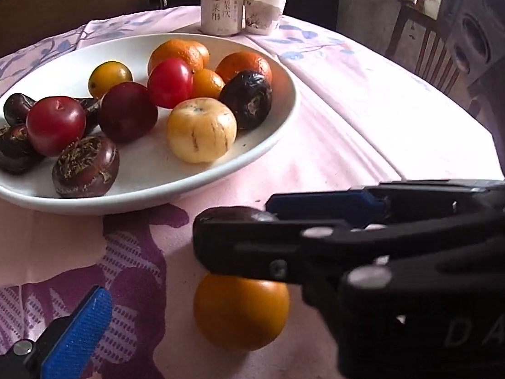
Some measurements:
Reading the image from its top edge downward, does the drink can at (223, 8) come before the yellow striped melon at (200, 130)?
Yes
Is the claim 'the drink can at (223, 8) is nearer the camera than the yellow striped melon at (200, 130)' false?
Yes
